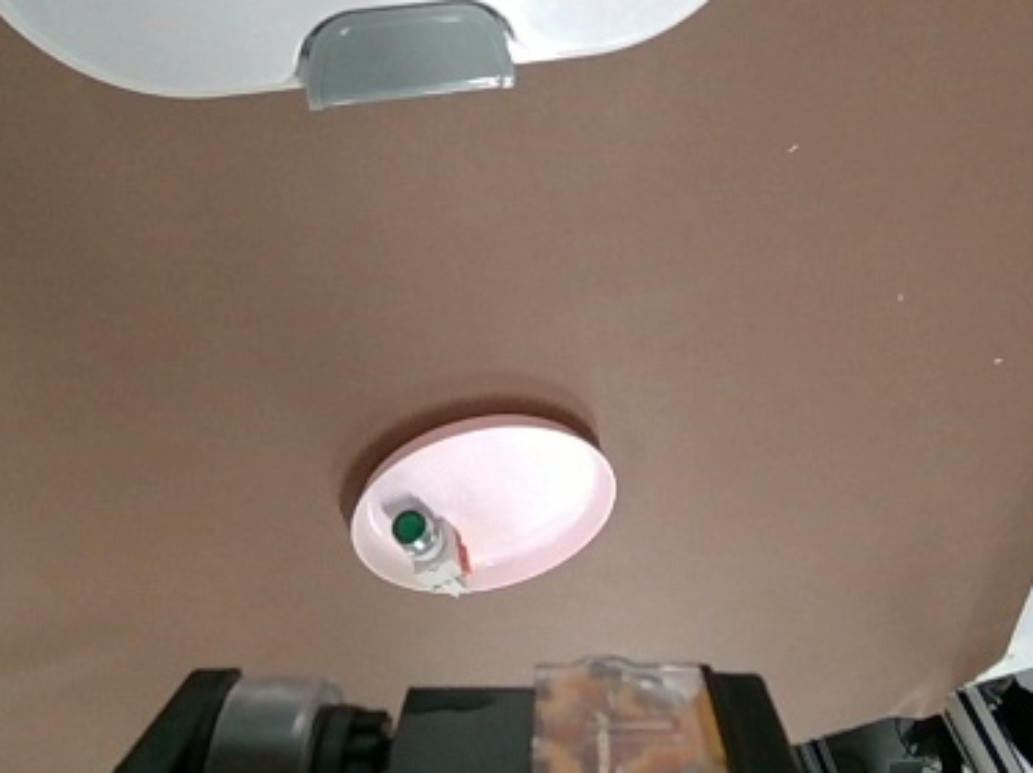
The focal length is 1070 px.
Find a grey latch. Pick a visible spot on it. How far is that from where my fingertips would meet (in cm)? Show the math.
Where the fingertips would meet: at (474, 752), depth ~ 16.4 cm
Grey latch: at (388, 53), depth ~ 31.9 cm
Ahead = object depth - fingertip depth = 31.9 - 16.4 = 15.5 cm
Right of the fingertips ~ -3.5 cm
Down from the fingertips ~ -15.0 cm
Distance = sqrt(ahead**2 + right**2 + down**2) = sqrt(15.5**2 + (-3.5)**2 + (-15.0)**2) = 21.9 cm
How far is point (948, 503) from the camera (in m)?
0.908
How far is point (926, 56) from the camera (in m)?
0.565
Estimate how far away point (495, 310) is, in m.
0.625
